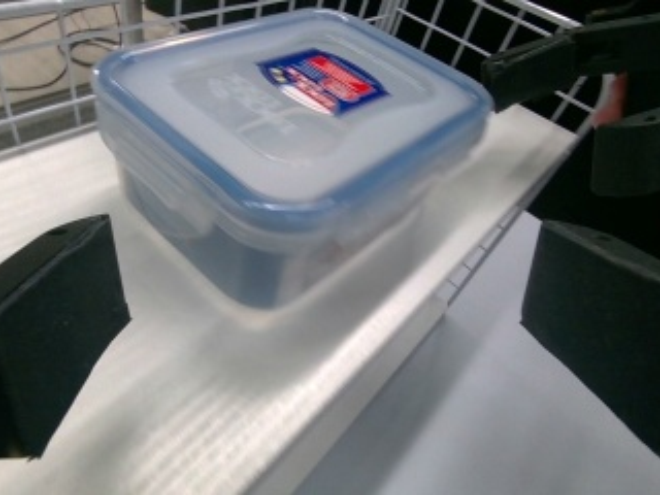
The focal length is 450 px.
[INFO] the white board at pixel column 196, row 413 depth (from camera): 0.116 meters
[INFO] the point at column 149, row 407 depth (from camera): 0.114 meters
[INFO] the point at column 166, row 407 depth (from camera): 0.115 meters
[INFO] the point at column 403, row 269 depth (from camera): 0.170 meters
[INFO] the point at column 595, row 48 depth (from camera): 0.205 meters
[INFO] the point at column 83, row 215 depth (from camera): 0.153 meters
